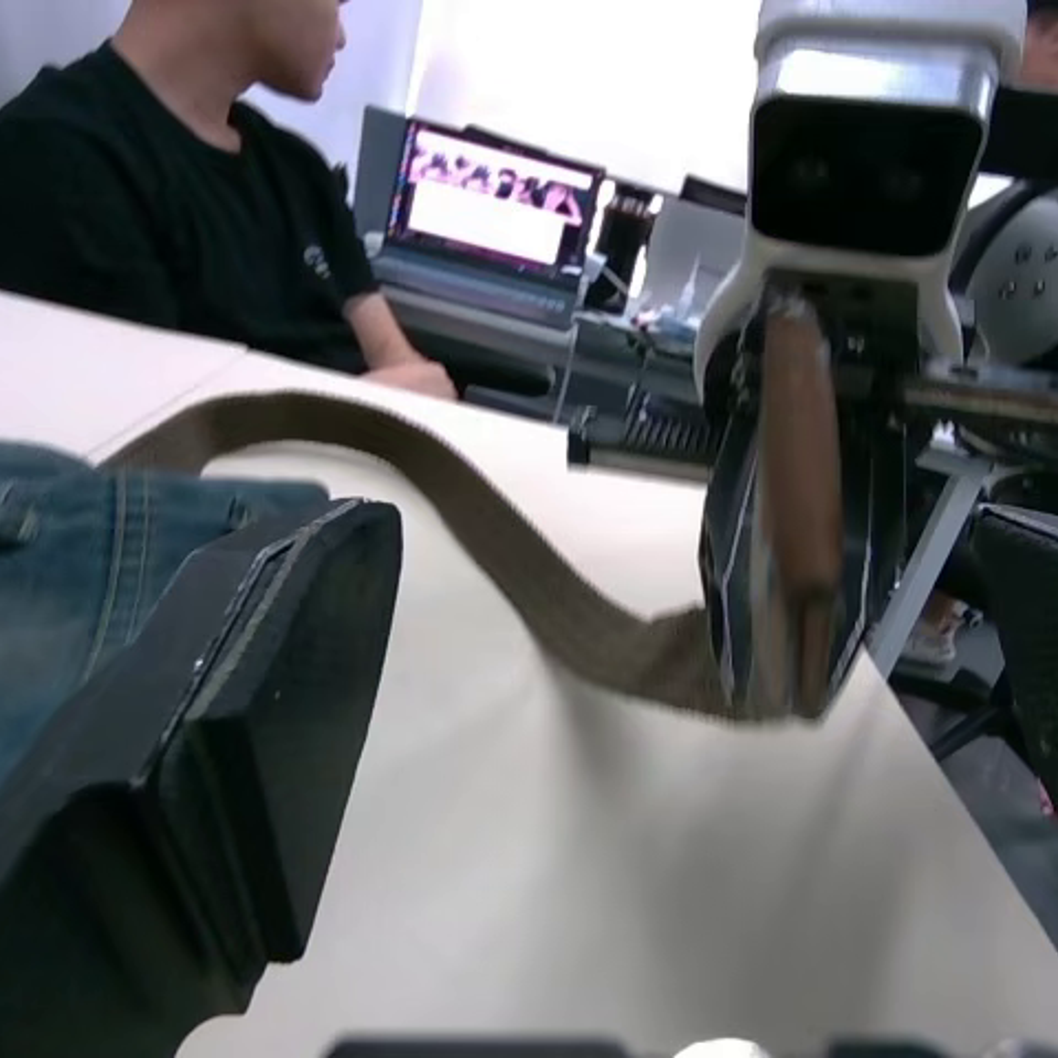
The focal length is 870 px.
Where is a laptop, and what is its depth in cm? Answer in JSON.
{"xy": [492, 214], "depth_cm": 140.9}
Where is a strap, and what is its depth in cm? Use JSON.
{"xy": [536, 578], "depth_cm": 37.5}
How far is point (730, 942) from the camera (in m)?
0.239
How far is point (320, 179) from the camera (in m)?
1.013
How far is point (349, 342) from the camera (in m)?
1.023
